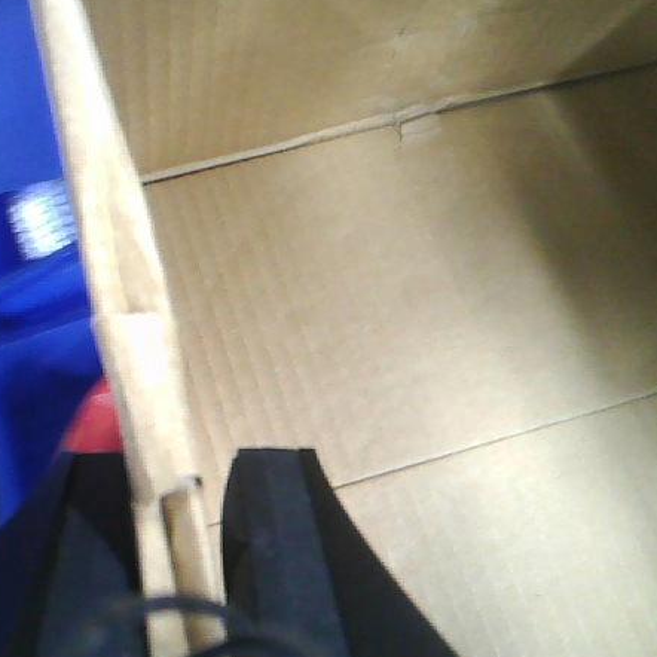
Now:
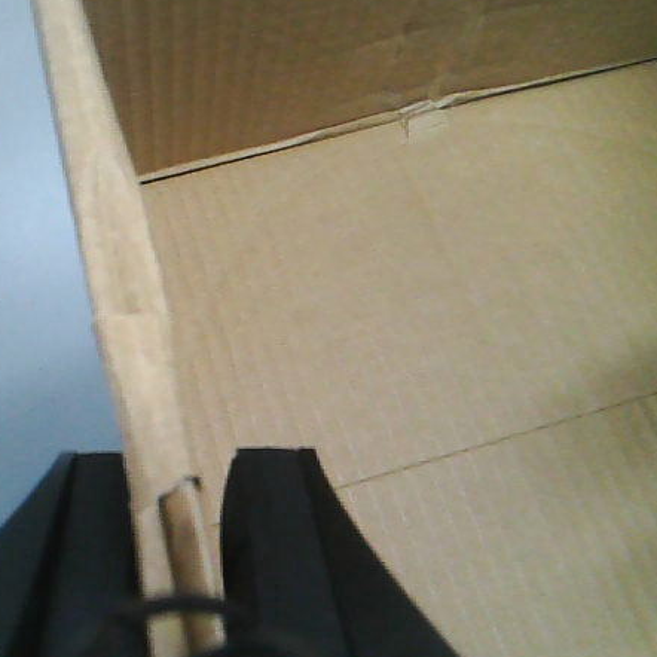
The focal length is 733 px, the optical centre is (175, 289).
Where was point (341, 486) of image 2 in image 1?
[340, 486]
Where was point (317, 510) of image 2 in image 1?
on the gripper
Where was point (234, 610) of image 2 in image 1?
on the gripper
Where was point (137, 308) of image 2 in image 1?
moved
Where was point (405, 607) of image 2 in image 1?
on the gripper
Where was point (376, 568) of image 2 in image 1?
on the gripper
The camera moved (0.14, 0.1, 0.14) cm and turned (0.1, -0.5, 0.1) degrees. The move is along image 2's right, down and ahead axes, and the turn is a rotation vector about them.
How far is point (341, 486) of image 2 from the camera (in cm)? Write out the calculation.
Match in image 1: (340, 486)
Lens distortion: small
Corrected for the turn = (340, 486) rotated by (-0.1, 0.5, -0.1) degrees = (347, 487)
Shift in x = 347 - 341 = 6 px, too small to triangulate
Depth: about 27.3 cm
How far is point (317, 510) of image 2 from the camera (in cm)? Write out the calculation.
Match in image 1: it moves with the camera, so can't triangulate
Depth: about 9.1 cm
